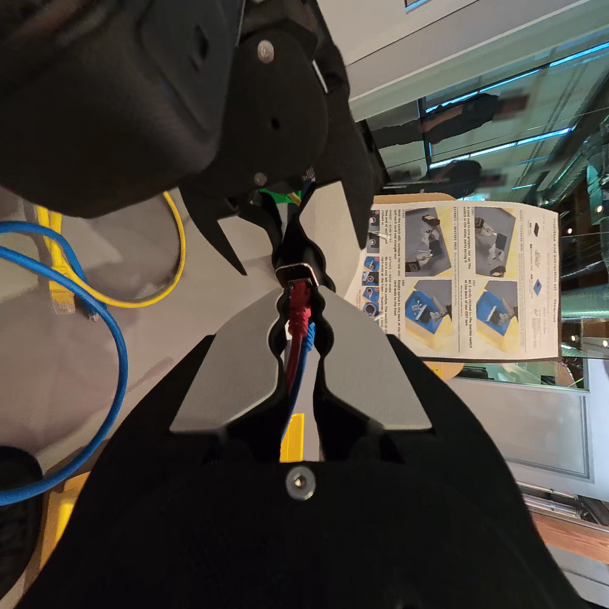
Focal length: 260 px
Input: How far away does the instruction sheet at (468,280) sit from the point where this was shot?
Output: approx. 45.4 cm
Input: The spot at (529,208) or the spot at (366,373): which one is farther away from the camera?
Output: the spot at (529,208)
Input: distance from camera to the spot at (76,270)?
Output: approx. 23.8 cm
